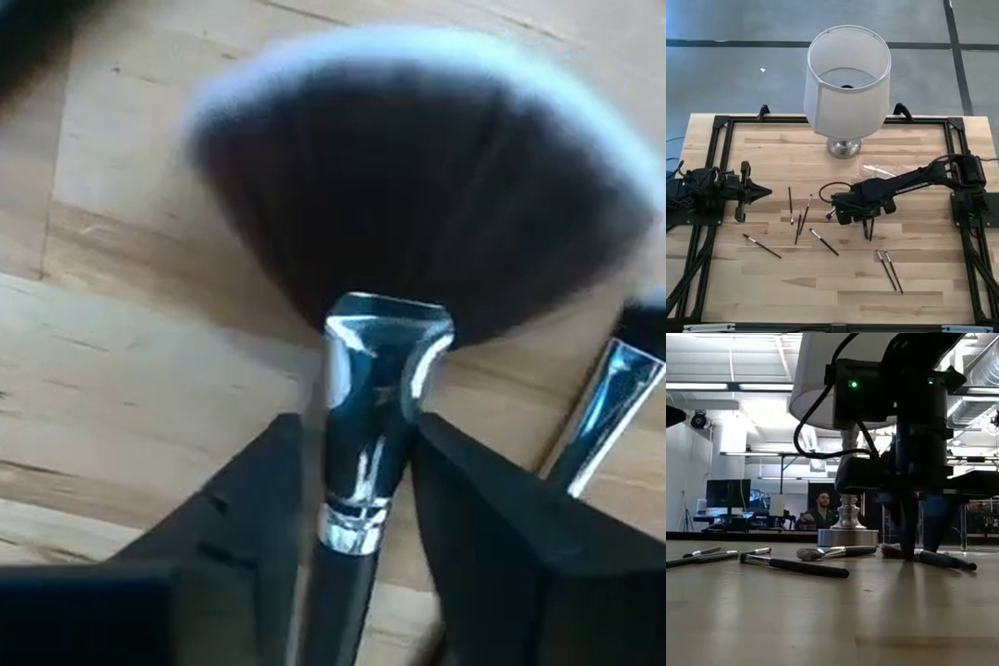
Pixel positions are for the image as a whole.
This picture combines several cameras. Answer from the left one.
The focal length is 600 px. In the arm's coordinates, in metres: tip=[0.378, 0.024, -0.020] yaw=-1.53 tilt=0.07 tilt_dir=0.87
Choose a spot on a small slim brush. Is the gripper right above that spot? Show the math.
Small slim brush: pixel (624, 378)
Spot straight below the gripper: (365, 436)
Error right in the image ≈ 0.039 m
Error up in the image ≈ 0.016 m
Image right, in the arm's axes = (cos(yaw), sin(yaw)) = (cos(-1.53), sin(-1.53)) = (0.041, -0.999)
Image up, in the arm's axes = (-sin(yaw), cos(yaw)) = (0.999, 0.041)
Move = error right × image right + error up × image up = 0.039 × (0.041, -0.999) + 0.016 × (0.999, 0.041) = (0.018, -0.038) m
Target = tip + move = (0.378, 0.024) + (0.018, -0.038) = (0.396, -0.014) m
Distance to move = √(0.018² + (-0.038)²) = 0.042 m
Lined up (within 0.02 m)? 0.042 ≥ 0.02, so no
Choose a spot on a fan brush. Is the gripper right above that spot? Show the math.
Fan brush: pixel (426, 204)
Spot straight below the gripper: (365, 436)
Error right in the image ≈ 0.006 m
Error up in the image ≈ 0.043 m
Image right, in the arm's axes = (cos(yaw), sin(yaw)) = (cos(-1.53), sin(-1.53)) = (0.041, -0.999)
Image up, in the arm's axes = (-sin(yaw), cos(yaw)) = (0.999, 0.041)
Move = error right × image right + error up × image up = 0.006 × (0.041, -0.999) + 0.043 × (0.999, 0.041) = (0.043, -0.004) m
Target = tip + move = (0.378, 0.024) + (0.043, -0.004) = (0.421, 0.020) m
Distance to move = √(0.043² + (-0.004)²) = 0.043 m
Lined up (within 0.02 m)? 0.043 ≥ 0.02, so no
